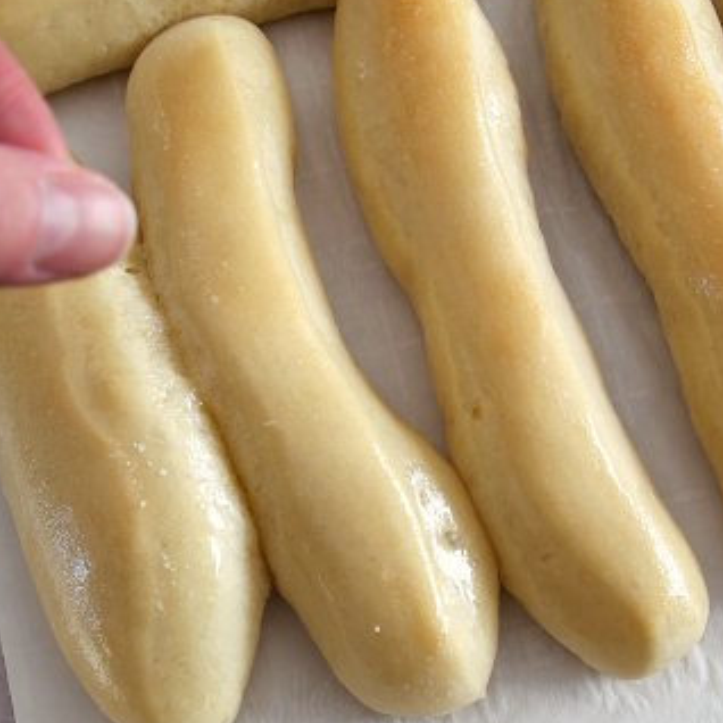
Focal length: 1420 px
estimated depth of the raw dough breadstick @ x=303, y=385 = 0.27m
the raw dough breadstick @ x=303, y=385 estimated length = 0.14m
